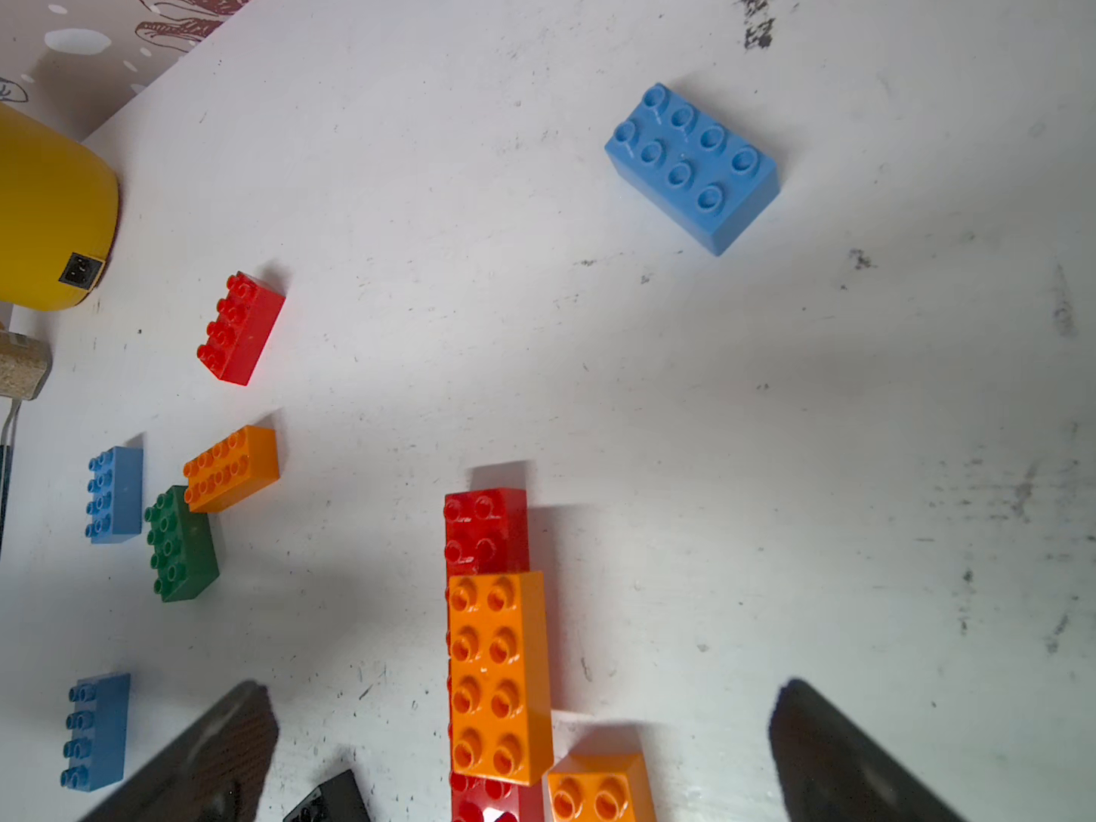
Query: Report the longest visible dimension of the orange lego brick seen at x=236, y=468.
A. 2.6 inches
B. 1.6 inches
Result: A
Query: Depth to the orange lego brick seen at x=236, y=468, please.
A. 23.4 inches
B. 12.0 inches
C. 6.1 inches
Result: B
